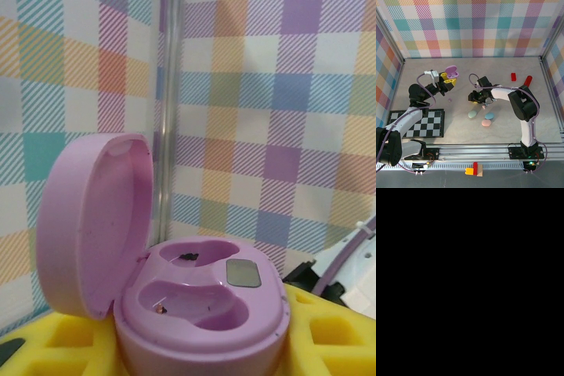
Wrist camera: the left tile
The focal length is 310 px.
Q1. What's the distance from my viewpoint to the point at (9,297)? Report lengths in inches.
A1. It's 22.3 in away.

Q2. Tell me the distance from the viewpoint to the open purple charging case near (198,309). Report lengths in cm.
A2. I'd say 7.0 cm.

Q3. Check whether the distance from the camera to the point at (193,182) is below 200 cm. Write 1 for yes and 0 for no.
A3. 1

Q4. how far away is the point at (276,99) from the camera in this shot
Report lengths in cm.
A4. Around 76.0 cm.

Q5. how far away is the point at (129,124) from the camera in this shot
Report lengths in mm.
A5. I'd say 783 mm.

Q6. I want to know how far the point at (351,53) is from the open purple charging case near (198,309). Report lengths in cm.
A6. roughly 77.2 cm

